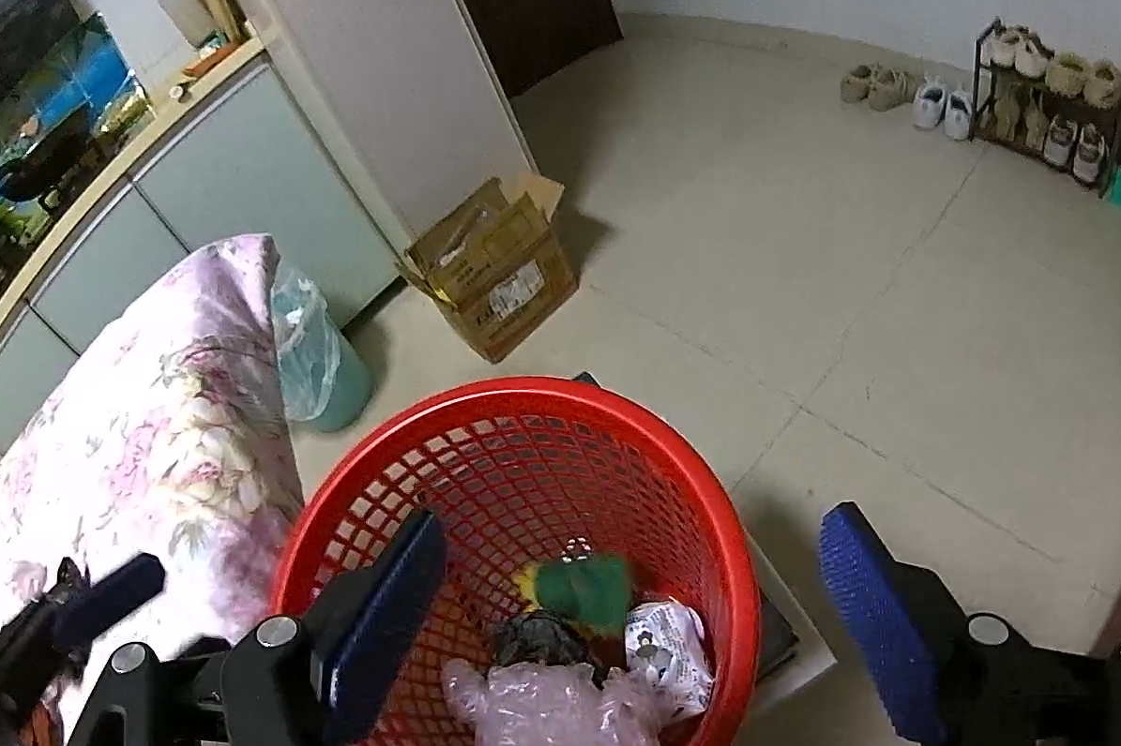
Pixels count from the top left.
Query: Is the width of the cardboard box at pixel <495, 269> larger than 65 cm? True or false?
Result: False.
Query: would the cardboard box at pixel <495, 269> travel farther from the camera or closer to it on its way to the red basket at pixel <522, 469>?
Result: closer
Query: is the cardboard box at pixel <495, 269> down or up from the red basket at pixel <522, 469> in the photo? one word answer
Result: up
